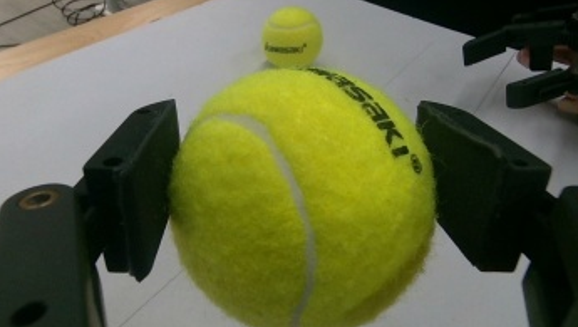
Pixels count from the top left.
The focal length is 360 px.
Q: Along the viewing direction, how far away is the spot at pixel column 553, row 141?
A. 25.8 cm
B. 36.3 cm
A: B.
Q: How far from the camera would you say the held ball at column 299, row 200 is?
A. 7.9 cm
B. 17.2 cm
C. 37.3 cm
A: A.
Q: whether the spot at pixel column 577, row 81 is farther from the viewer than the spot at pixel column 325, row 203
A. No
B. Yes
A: B.
